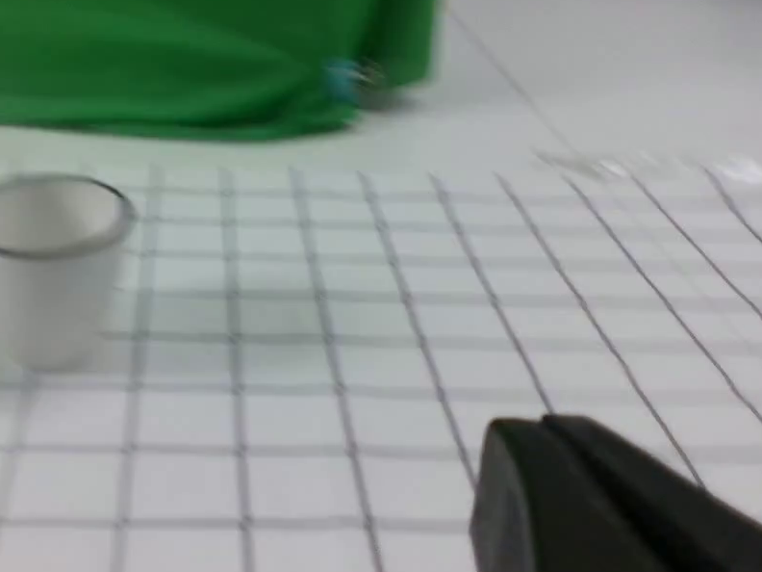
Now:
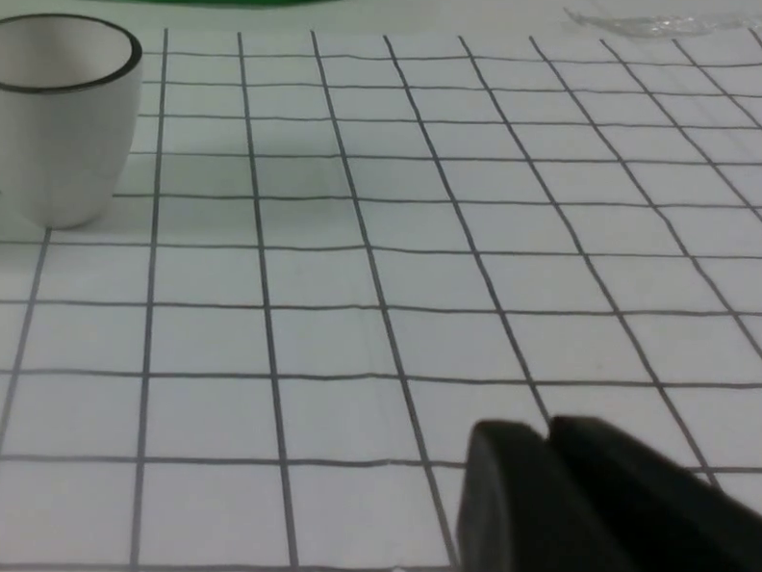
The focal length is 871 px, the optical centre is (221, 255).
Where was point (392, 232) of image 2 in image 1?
[363, 370]
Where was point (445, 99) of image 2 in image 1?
[417, 235]
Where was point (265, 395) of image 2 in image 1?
[235, 546]
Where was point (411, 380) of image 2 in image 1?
[378, 530]
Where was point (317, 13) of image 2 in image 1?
[298, 149]
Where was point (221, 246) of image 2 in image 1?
[199, 388]
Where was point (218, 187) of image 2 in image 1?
[200, 327]
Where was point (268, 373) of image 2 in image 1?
[240, 521]
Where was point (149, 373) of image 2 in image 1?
[126, 523]
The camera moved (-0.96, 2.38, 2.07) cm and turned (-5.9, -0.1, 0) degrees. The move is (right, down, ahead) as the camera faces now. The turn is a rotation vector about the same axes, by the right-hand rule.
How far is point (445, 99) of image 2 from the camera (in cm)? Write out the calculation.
In image 1: (417, 235)
Lens distortion: small
With the camera's turn undone = (417, 235) rotated by (5.9, 0.1, 0) degrees = (420, 145)
Parallax in y = 145 − 99 = 46 px
Pixels from centre = 145 − 255 = -110 px
Depth = (focal length × move down − pixels from centre × move ahead) / parallax = (871 × 2.38 − (-110) × 2.07) / 46 = (2072.98 − (-227.7)) / 46 = 2300.68 / 46 = 50.0 cm
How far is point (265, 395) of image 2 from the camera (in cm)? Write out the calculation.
In image 1: (235, 546)
Lens distortion: small
With the camera's turn undone = (235, 546) rotated by (5.9, 0.1, 0) degrees = (236, 449)
Parallax in y = 449 − 395 = 54 px
Pixels from centre = 449 − 255 = 194 px
Depth = (focal length × move down − pixels from centre × move ahead) / parallax = (871 × 2.38 − 194 × 2.07) / 54 = (2072.98 − 401.58) / 54 = 1671.4 / 54 = 31.0 cm
